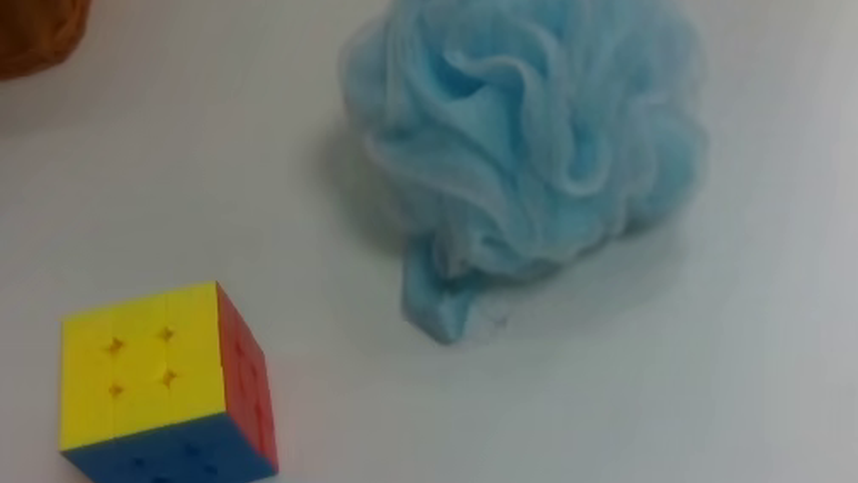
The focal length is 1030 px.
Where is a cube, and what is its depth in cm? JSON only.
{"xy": [162, 392], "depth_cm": 28.5}
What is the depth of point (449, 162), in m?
0.312
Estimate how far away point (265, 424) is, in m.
0.325
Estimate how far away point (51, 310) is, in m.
0.368
